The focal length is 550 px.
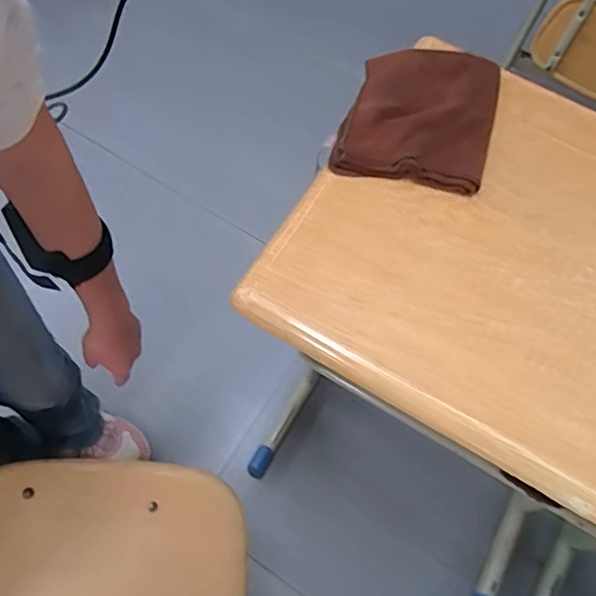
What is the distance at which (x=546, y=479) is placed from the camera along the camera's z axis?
0.433m

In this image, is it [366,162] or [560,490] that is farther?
[366,162]

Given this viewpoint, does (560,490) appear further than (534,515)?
No

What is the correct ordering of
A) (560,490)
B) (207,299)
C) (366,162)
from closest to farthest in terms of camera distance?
(560,490)
(366,162)
(207,299)

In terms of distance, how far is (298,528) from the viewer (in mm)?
1114

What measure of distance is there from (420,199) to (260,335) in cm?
76.0

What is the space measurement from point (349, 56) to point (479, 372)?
1.744 metres

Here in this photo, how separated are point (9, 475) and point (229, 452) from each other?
0.542m

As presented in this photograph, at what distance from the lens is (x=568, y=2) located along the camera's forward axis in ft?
3.296

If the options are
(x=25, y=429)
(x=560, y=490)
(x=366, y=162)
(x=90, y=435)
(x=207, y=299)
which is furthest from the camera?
(x=207, y=299)

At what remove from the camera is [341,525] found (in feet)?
3.667

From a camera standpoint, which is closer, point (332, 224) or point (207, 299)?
point (332, 224)

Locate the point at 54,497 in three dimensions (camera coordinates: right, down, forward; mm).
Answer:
(-304, 250, 684)

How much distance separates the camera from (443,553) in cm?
107.9

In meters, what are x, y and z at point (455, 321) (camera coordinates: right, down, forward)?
(0.139, 0.021, 0.480)

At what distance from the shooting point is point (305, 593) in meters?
1.061

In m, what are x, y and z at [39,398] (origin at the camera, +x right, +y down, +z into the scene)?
(-0.361, 0.139, 0.761)

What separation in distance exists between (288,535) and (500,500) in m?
0.427

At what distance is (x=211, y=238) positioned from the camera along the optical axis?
1.379 m

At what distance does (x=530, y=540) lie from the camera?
108.5cm

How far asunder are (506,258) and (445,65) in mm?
225

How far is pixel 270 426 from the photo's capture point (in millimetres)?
1185

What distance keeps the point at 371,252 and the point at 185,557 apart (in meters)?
0.477
